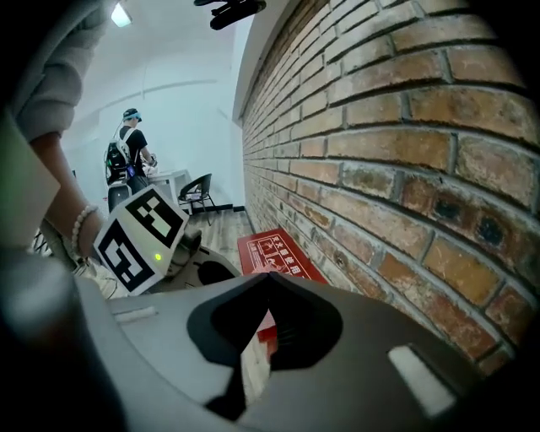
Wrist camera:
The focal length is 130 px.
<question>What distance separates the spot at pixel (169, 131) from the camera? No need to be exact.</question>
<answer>roughly 145cm</answer>
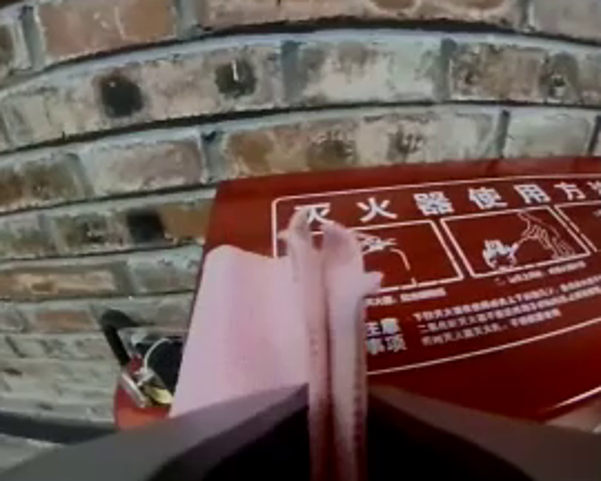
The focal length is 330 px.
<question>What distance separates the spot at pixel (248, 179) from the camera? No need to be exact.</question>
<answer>roughly 24cm</answer>
